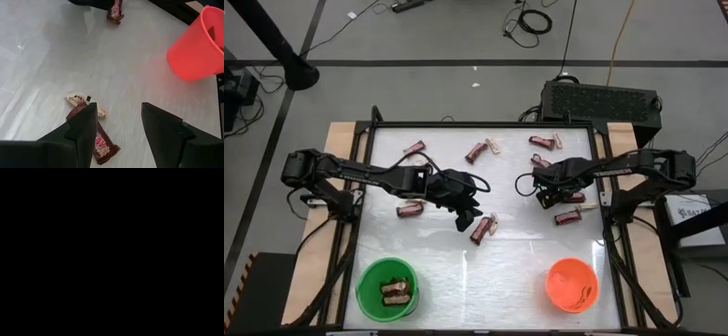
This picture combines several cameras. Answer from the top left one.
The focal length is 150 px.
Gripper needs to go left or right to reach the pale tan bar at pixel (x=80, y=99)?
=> Looks like left.
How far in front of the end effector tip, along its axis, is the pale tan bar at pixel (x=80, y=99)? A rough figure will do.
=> 13 centimetres forward.
